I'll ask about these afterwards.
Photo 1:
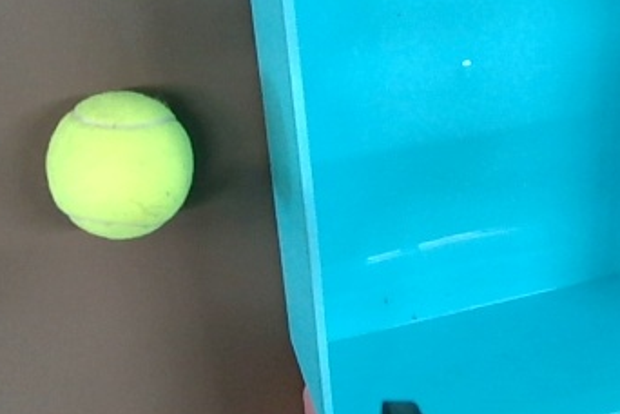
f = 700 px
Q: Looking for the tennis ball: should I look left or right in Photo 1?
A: left
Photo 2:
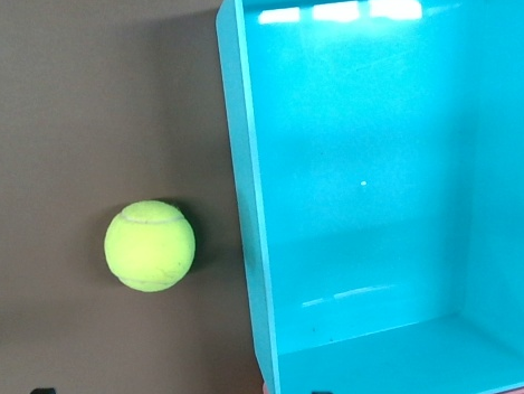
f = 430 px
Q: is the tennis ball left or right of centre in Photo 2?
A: left
